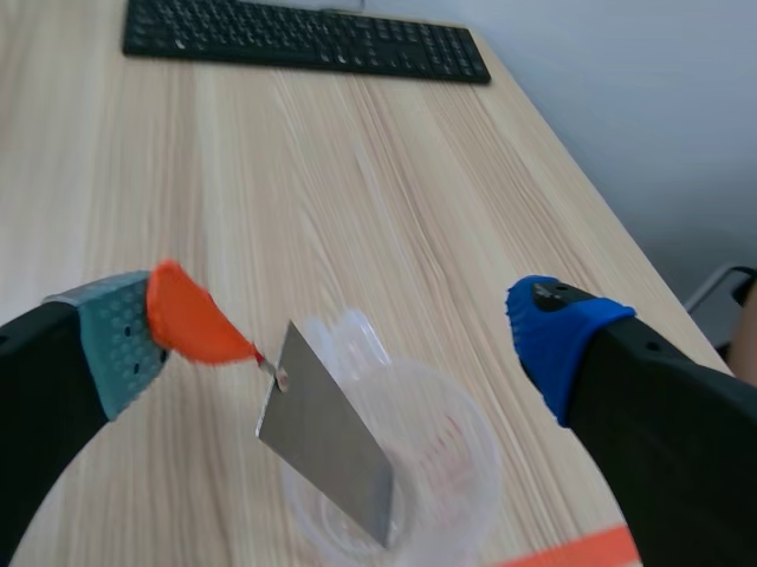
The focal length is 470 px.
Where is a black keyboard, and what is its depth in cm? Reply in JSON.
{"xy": [302, 36], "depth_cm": 52.4}
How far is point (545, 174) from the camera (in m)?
0.490
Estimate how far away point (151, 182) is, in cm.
36.8
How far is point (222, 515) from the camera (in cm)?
24.1
